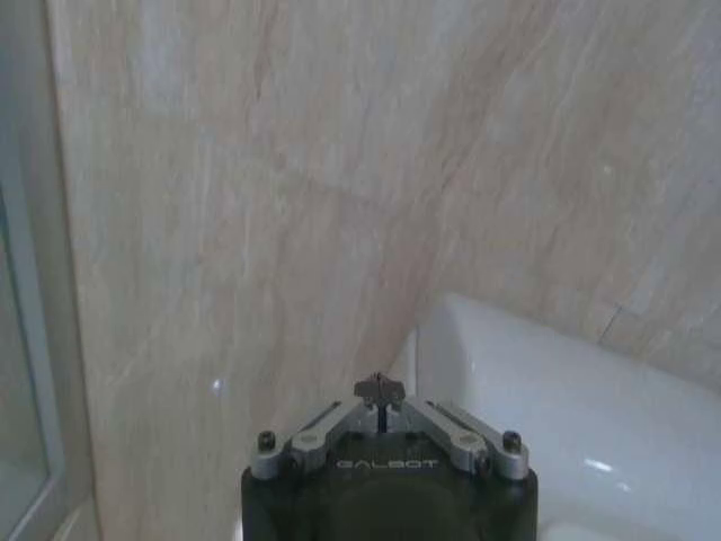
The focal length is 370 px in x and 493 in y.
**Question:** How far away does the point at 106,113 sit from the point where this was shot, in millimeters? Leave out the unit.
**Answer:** 345

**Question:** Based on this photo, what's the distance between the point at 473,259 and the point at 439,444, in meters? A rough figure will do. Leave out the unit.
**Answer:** 0.27

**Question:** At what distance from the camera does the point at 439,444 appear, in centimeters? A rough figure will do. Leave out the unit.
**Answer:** 12

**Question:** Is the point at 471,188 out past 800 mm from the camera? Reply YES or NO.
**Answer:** NO

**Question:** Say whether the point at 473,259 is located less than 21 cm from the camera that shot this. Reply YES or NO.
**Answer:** NO

